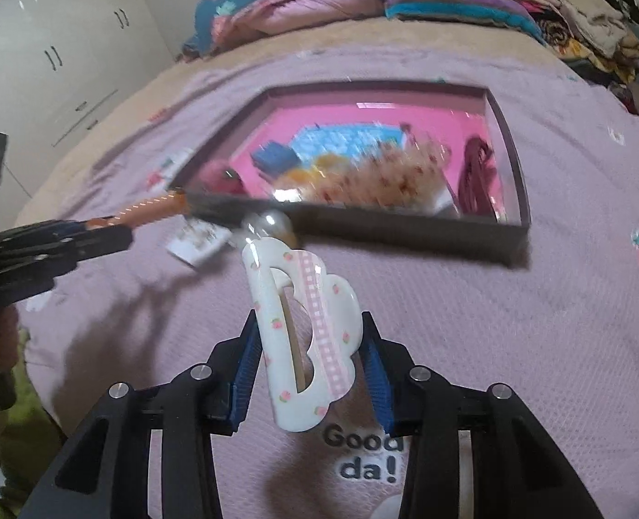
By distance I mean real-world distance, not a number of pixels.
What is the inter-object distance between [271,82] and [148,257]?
15.50 inches

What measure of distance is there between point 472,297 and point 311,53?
1.998ft

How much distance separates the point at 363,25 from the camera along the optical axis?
760 mm

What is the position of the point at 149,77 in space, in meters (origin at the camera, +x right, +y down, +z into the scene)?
(-1.589, -1.705, 1.889)

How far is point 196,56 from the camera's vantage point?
1.148 meters

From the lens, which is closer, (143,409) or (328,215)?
(143,409)

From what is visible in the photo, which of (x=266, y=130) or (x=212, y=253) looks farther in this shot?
(x=266, y=130)

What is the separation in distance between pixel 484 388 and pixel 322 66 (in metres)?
0.553

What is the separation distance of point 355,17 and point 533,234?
126.3cm

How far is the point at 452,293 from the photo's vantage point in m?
0.160

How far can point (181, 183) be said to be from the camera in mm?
260

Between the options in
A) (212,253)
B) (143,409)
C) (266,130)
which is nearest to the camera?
(143,409)

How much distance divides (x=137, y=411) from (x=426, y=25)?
1.104 metres

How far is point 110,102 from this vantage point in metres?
1.614

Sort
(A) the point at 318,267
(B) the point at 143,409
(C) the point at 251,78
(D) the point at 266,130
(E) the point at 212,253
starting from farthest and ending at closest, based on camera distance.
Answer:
(C) the point at 251,78
(D) the point at 266,130
(E) the point at 212,253
(A) the point at 318,267
(B) the point at 143,409

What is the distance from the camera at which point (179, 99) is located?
512mm

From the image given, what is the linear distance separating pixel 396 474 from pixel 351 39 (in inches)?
34.56

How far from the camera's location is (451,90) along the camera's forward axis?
10.56 inches

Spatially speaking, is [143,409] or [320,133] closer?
[143,409]

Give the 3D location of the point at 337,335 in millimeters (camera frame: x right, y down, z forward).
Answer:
(7, 27, 100)

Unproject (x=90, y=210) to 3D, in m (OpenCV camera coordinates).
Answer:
(-0.383, -0.079, 0.354)

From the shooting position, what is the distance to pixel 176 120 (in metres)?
0.449

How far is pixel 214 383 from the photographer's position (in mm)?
73
